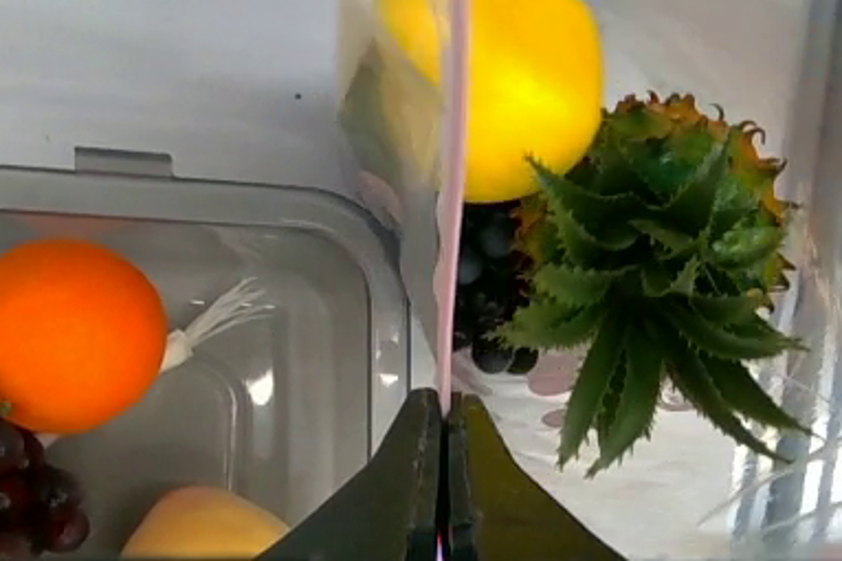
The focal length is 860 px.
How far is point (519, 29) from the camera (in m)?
0.26
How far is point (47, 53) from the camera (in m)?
0.39
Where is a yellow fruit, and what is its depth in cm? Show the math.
Location: (192, 522)
Edges: (143, 522), (282, 522)
Size in pixels = 282 - 143 = 139 px
Physical size ~ 5.4 cm
Distance from the camera = focal length * physical size / size in pixels = 860 * 5.4 / 139 = 33.4 cm
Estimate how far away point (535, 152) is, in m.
0.26
